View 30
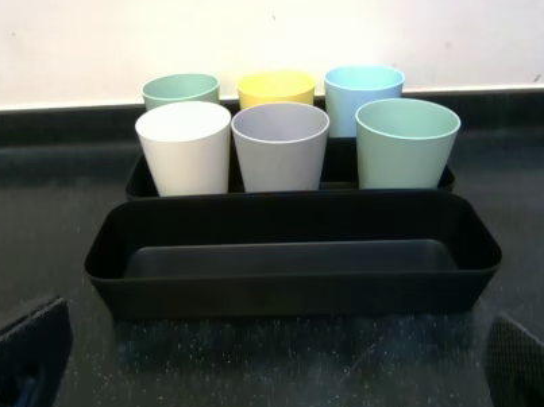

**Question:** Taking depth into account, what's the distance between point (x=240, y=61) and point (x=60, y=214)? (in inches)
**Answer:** Just about 9 in.

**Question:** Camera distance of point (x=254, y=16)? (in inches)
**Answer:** It's about 17 in away.

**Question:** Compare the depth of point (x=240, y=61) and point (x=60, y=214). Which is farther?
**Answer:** Point (x=240, y=61) sits farther back.

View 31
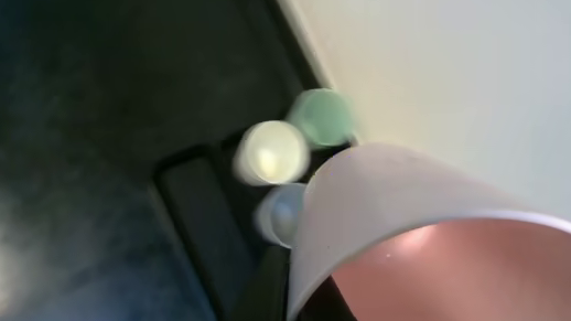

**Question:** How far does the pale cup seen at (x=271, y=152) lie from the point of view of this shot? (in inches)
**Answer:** 16 in from the camera.

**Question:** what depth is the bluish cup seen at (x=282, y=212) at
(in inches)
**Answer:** Roughly 15 in from the viewpoint.

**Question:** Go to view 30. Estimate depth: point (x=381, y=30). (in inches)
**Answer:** 17 in.

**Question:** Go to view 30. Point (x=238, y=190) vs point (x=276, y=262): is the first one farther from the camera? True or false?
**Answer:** true

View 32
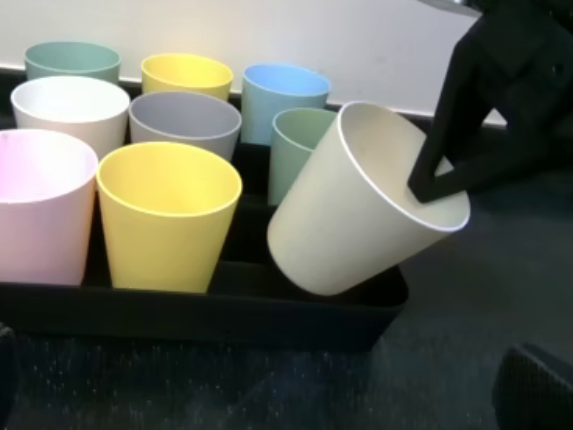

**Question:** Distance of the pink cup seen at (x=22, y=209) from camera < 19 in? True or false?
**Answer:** true

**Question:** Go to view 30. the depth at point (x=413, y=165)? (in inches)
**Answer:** Close to 13 in.

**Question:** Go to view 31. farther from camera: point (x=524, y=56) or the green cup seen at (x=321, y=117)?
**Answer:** Looks like the green cup seen at (x=321, y=117).

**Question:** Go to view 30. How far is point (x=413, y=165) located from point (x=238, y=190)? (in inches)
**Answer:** Looks like 6 in.

